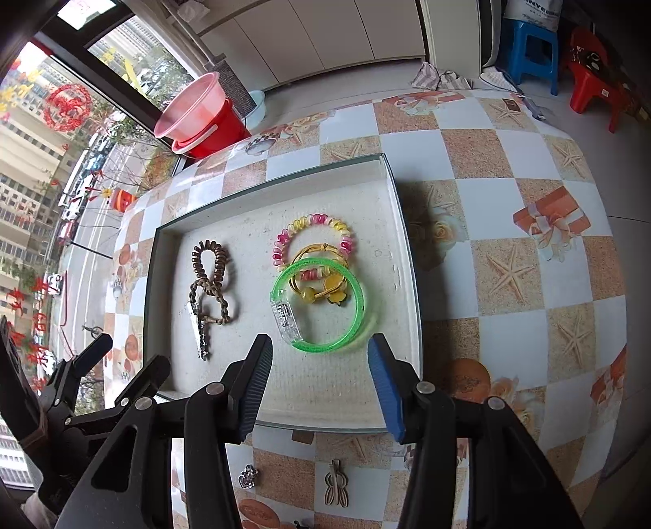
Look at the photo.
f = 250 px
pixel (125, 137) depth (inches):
69.9
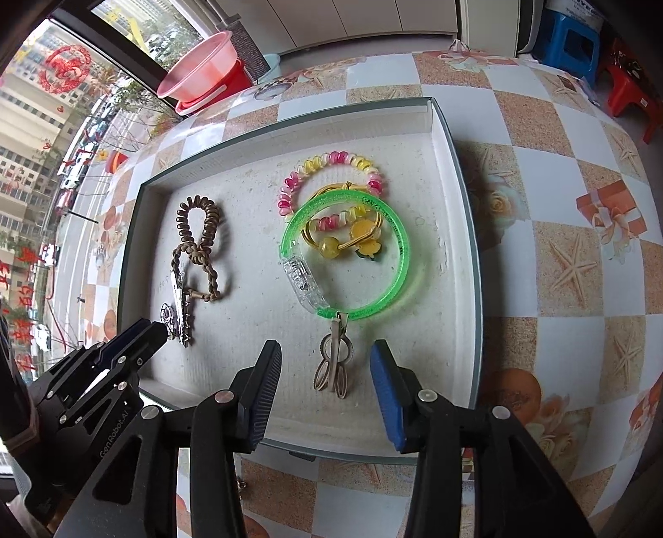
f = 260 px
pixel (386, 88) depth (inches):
7.1
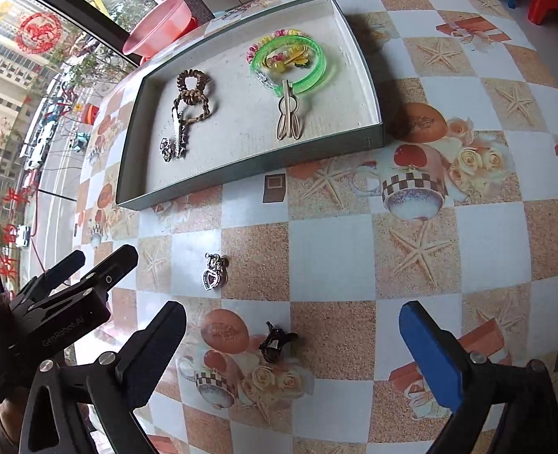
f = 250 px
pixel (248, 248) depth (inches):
8.6
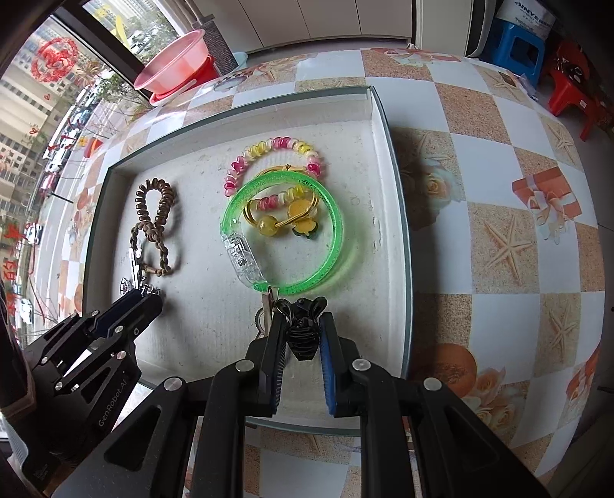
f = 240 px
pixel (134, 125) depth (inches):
9.8
